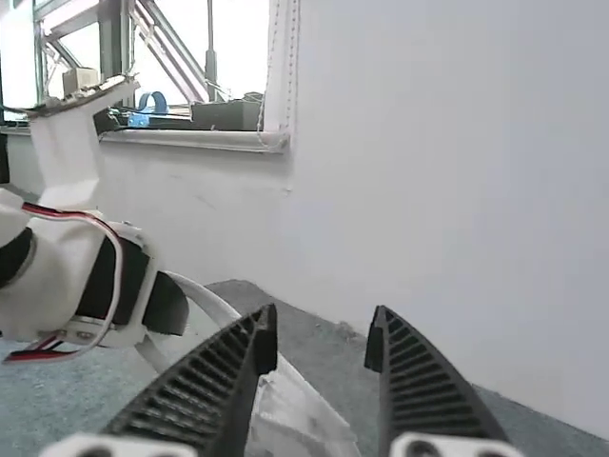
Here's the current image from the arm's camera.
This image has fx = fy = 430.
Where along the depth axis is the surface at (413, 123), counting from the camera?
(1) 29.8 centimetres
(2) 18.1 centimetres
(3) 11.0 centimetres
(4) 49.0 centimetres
(4) 49.0 centimetres
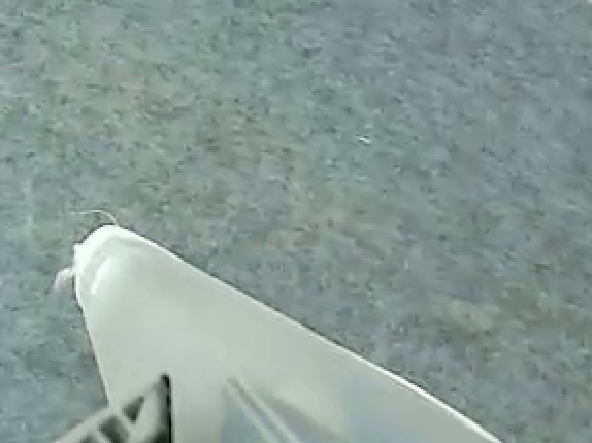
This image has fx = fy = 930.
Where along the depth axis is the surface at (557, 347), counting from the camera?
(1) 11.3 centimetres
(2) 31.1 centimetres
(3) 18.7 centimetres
(2) 31.1 centimetres
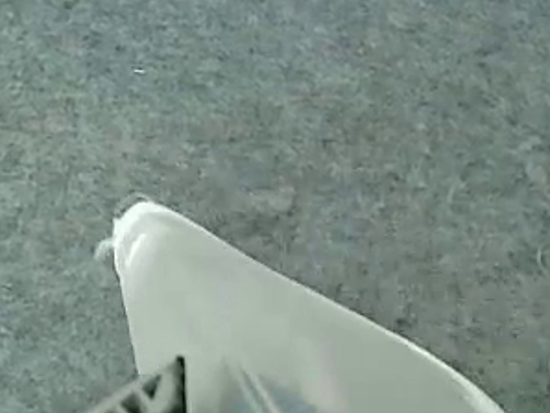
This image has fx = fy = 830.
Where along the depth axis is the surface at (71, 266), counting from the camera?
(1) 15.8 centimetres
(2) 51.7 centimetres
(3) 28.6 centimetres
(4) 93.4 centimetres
(3) 28.6 centimetres
